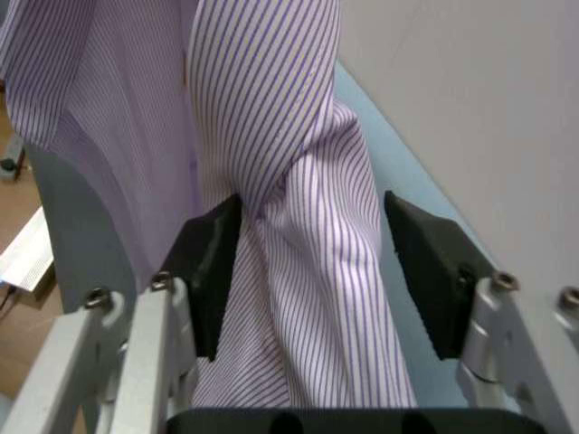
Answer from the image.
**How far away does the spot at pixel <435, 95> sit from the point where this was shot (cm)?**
About 64.7 centimeters.

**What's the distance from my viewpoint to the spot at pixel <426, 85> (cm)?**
About 65.7 centimeters.

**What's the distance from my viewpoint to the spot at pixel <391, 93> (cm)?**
About 73.0 centimeters.

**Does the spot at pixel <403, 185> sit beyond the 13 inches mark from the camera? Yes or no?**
Yes.

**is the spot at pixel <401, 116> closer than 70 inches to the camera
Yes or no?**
Yes.

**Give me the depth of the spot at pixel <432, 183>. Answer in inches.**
About 26.9 inches.

